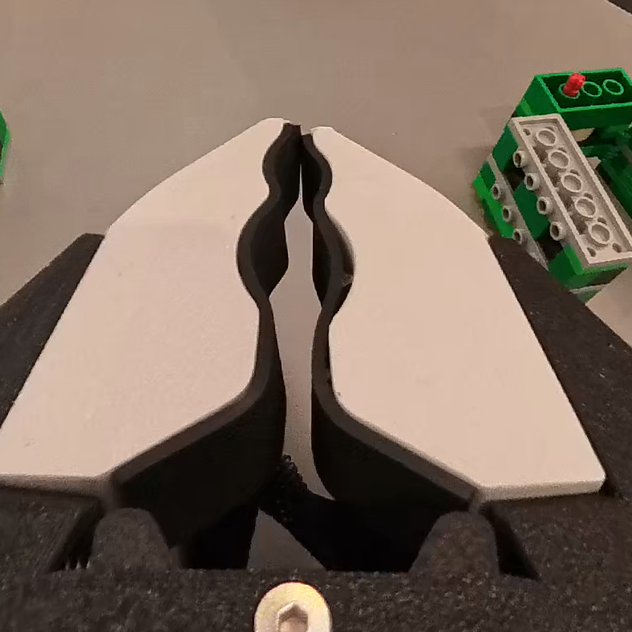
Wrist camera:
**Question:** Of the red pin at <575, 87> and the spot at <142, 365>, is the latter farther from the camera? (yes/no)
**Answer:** no

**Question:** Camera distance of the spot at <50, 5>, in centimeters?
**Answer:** 21.1 centimeters

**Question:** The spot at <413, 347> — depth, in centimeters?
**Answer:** 8.1 centimeters

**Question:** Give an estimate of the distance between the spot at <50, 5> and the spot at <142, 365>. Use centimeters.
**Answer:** 19.3 centimeters

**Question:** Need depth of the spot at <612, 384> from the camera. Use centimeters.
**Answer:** 7.8 centimeters

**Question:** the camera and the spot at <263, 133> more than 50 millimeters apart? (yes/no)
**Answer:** yes

